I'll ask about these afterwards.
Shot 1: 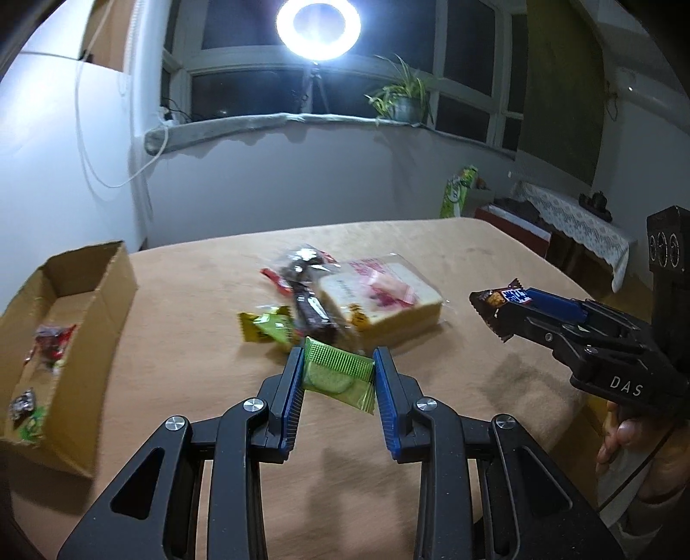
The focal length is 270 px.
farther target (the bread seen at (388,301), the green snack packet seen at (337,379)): The bread
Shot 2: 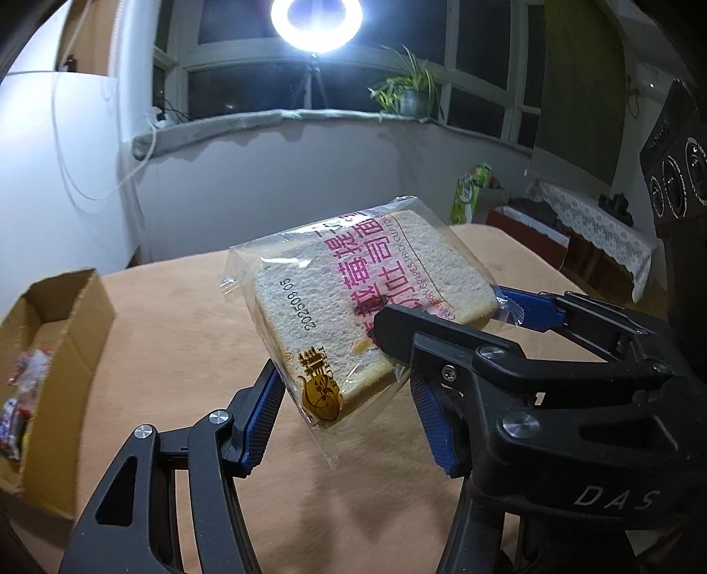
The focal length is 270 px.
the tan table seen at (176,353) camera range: 8.3 inches
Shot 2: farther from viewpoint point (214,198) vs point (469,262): Point (214,198)
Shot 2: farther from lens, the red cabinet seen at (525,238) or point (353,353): The red cabinet seen at (525,238)
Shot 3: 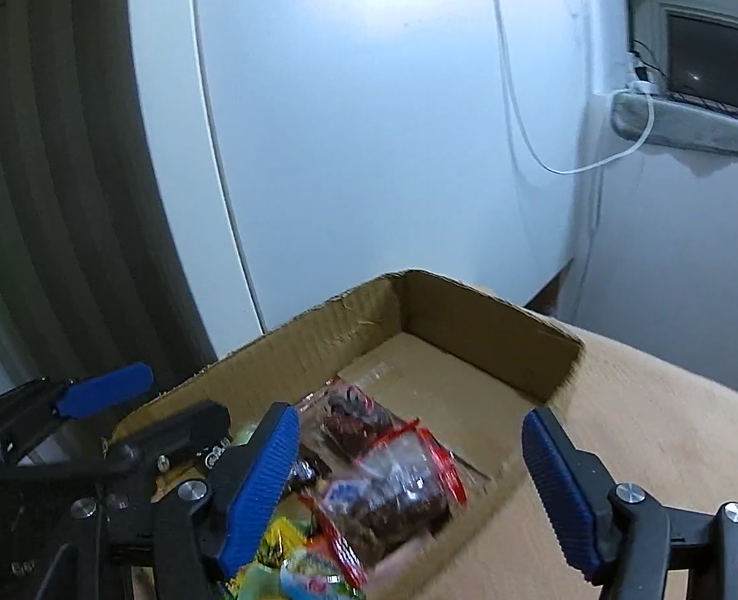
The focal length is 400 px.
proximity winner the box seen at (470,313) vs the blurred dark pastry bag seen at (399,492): The blurred dark pastry bag
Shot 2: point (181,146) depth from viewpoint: 21.1 inches
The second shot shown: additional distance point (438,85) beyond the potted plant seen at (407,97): 25.4 inches
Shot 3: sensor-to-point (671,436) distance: 8.1 inches
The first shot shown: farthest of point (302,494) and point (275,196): Point (275,196)
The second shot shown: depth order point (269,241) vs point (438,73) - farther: Point (438,73)
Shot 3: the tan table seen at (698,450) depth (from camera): 7.4 inches
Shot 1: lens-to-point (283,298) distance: 10.7 inches
